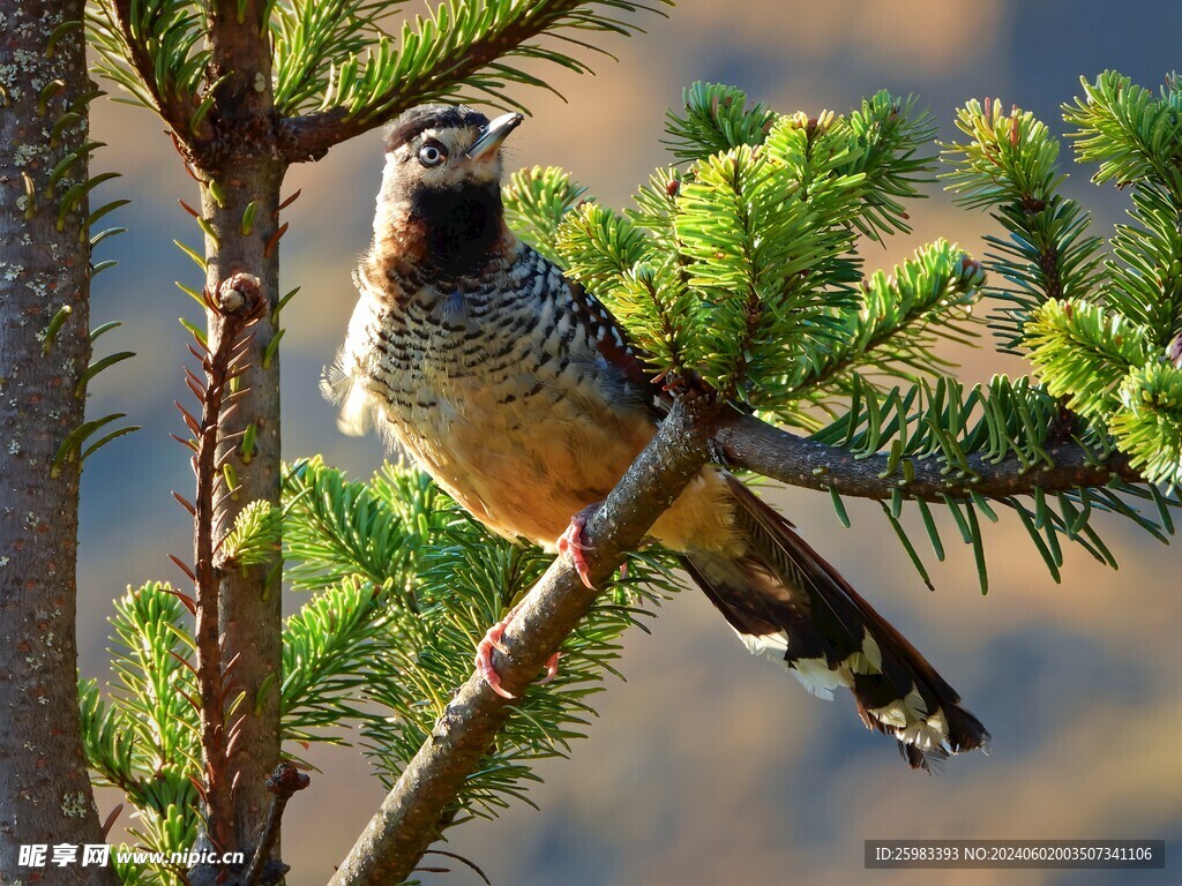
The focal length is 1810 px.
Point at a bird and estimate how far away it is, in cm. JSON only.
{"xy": [582, 426], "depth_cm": 66.3}
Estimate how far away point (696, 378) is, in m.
0.46
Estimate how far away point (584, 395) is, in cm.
66.3
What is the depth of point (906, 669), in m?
0.65
